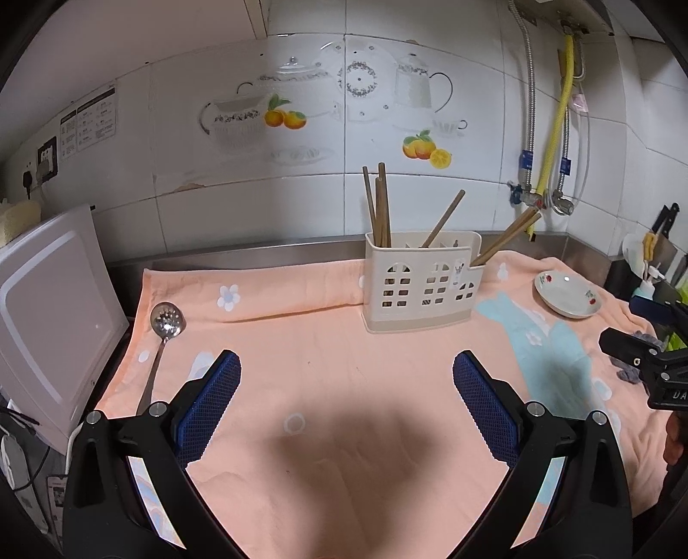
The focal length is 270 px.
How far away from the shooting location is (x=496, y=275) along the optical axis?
1.727 ft

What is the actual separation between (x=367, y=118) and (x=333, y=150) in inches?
3.08

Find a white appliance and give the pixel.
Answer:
(52, 318)

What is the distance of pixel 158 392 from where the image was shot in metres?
0.27

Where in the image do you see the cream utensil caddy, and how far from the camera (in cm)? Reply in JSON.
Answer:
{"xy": [419, 284], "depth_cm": 37.0}

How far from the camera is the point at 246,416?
26.5 cm

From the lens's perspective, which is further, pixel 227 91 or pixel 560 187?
pixel 560 187

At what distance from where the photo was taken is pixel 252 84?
0.31 meters

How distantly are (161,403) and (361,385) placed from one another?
27.9cm

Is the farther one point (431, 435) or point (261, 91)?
point (261, 91)

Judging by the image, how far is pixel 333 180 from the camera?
41.0cm

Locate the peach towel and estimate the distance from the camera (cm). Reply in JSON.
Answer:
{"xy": [336, 357], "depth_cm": 35.8}

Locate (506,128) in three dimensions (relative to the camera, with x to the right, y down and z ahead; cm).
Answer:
(32.8, -30.8, 40.7)

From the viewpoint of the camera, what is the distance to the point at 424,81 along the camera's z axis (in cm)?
34.8

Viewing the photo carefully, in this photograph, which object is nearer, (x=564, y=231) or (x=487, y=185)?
(x=487, y=185)

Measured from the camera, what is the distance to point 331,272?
438 mm

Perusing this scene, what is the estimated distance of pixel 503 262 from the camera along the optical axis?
0.52m

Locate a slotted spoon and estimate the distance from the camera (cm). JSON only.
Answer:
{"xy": [161, 344], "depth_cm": 35.3}

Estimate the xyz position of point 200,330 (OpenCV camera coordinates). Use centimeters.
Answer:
(-24.7, 8.9, 39.4)

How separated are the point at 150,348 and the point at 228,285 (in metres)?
0.18

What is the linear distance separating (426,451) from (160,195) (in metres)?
0.53
